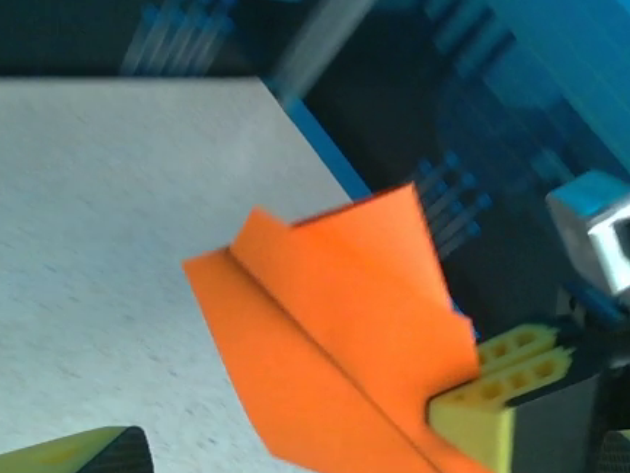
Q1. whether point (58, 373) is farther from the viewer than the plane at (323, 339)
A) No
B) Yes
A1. B

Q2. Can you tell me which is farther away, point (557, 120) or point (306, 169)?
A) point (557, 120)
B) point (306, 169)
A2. B

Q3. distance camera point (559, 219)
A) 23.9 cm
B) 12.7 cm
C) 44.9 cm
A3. A

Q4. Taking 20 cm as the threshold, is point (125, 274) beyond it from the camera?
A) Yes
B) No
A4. A

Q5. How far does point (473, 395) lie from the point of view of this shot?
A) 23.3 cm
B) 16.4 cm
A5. A

